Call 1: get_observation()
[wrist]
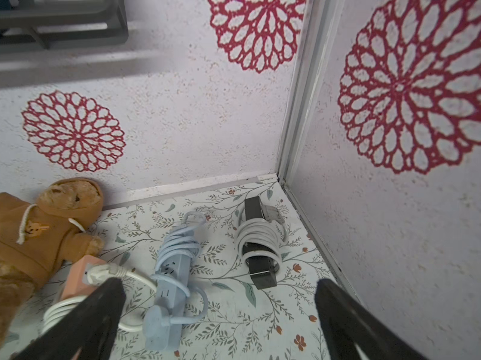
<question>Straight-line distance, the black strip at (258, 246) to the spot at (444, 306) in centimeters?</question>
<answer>23.1 centimeters</answer>
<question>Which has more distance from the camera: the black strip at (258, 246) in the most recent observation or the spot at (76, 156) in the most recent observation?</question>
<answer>the spot at (76, 156) in the most recent observation</answer>
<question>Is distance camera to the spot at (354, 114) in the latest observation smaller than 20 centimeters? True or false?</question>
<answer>false</answer>
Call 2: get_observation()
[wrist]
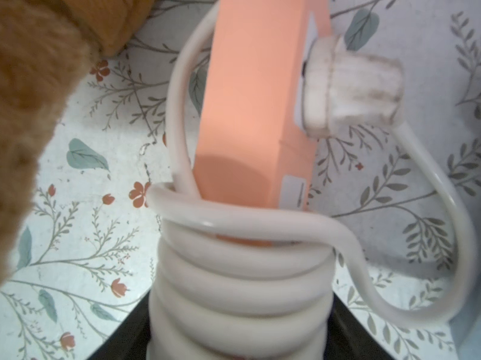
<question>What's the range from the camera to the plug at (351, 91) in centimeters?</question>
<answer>6.9 centimeters</answer>
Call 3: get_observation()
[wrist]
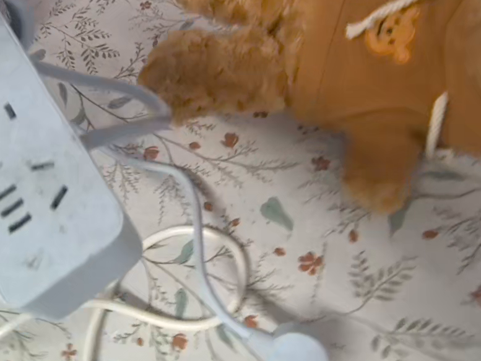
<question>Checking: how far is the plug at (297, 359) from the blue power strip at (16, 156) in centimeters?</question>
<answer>20.6 centimeters</answer>
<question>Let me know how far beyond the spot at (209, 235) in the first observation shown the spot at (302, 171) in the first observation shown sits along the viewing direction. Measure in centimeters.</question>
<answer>9.6 centimeters</answer>
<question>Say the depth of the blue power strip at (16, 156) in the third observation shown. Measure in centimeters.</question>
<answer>13.1 centimeters</answer>
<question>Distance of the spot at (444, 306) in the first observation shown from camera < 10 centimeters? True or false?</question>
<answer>false</answer>
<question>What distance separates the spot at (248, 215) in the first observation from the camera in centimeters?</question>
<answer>38.4 centimeters</answer>
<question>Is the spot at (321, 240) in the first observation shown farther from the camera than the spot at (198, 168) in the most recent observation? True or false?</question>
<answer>true</answer>
